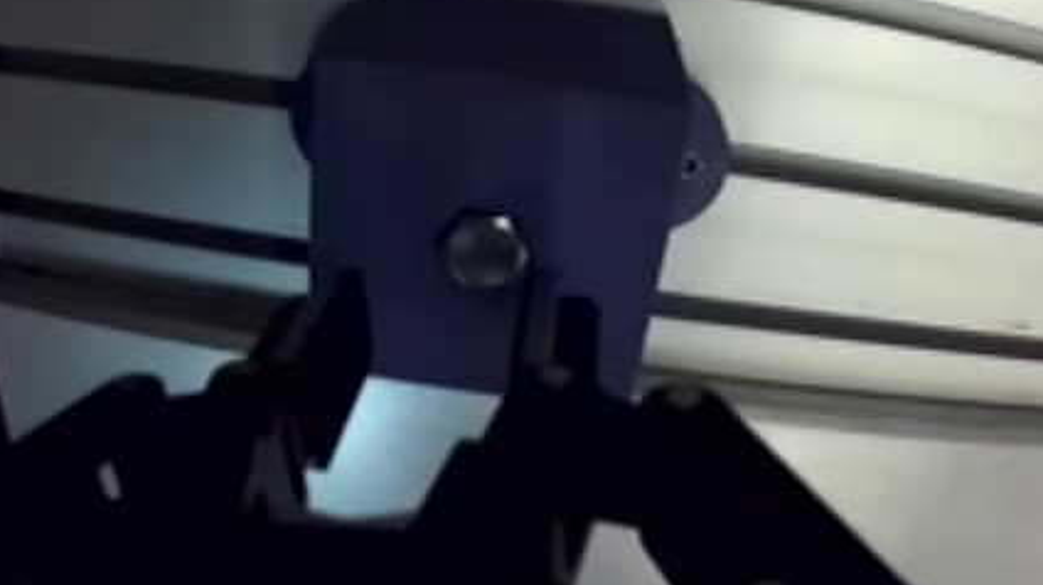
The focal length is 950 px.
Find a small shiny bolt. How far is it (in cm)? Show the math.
Location: (480, 249)
Edge pixels: (441, 250), (527, 250)
Size in the image = 527 - 441 = 86 px
Physical size ≈ 1.8 cm
Distance from the camera = focal length · physical size / size in the image = 950 · 1.8 / 86 = 19.9 cm
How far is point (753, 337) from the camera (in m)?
0.289
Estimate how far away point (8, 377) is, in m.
0.276
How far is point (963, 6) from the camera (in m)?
0.241
